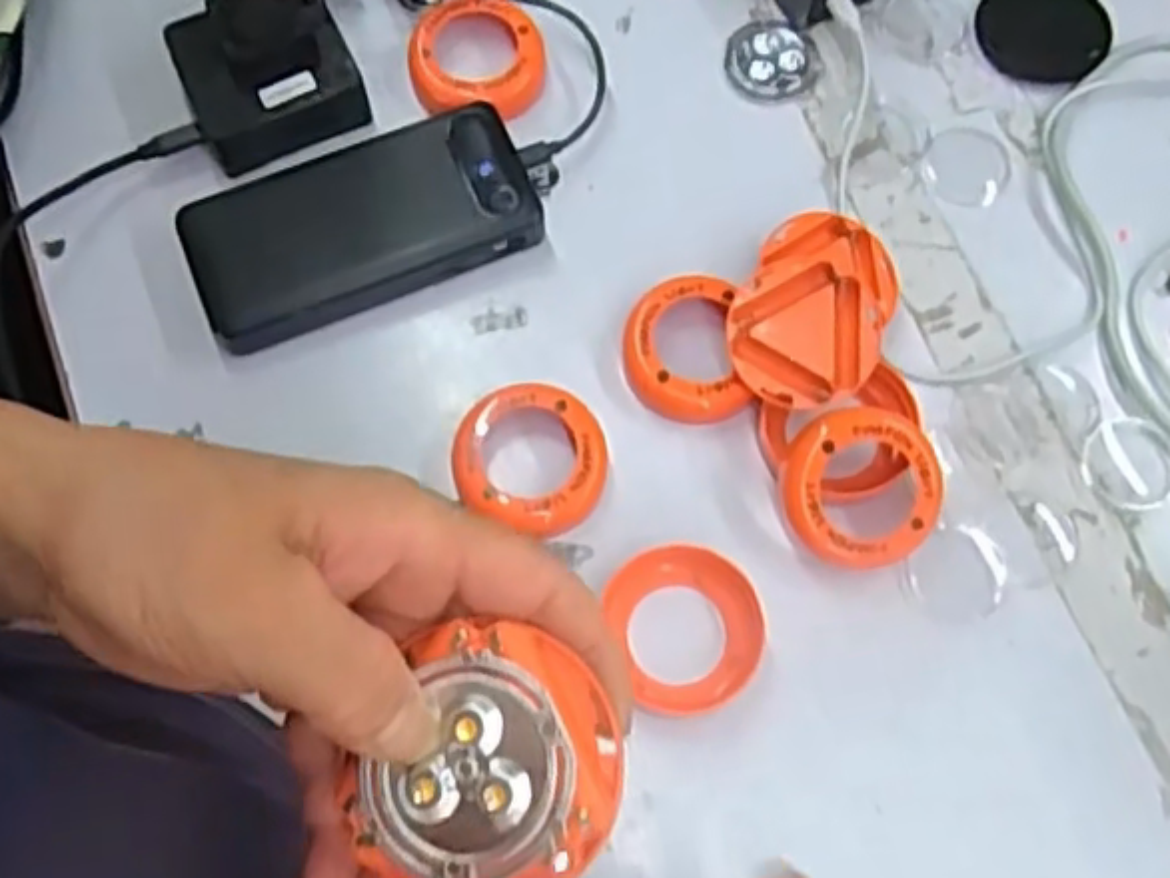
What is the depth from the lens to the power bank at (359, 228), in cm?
53.3
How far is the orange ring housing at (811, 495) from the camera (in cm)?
48.0
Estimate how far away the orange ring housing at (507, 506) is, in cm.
50.0
